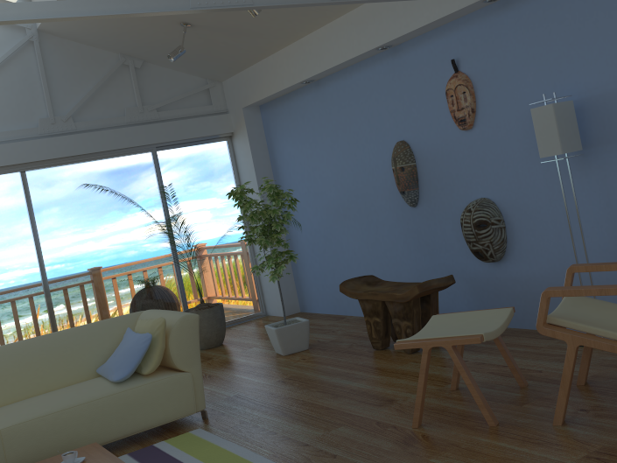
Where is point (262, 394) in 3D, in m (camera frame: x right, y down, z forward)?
(-0.29, 1.05, 5.07)

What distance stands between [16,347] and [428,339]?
2674 mm

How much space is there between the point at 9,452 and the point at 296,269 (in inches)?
168

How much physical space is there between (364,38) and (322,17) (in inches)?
19.2

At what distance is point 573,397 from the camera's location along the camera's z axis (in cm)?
379

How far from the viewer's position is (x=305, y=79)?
22.3 ft

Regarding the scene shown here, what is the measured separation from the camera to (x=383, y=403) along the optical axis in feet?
14.2

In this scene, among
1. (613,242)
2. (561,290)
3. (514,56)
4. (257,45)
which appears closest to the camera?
(561,290)

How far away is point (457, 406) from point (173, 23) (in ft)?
14.2

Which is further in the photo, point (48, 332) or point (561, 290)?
point (48, 332)

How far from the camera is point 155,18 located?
669 cm

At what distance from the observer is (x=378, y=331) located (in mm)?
5608

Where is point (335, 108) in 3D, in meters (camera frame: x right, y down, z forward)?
(0.24, -1.10, 6.85)

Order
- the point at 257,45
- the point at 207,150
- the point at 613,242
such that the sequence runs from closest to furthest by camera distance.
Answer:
1. the point at 613,242
2. the point at 257,45
3. the point at 207,150

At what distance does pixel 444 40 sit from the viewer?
5492 mm

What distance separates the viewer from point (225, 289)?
823cm

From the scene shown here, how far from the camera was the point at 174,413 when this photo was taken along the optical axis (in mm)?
4577

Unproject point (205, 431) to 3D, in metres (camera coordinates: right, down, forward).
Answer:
(-0.58, 1.13, 4.43)

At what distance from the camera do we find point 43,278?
7.27m

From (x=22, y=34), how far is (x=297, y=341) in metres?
3.97

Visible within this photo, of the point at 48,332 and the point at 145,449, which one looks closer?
the point at 145,449

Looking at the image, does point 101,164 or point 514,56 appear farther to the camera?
point 101,164

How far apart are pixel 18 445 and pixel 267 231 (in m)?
2.54
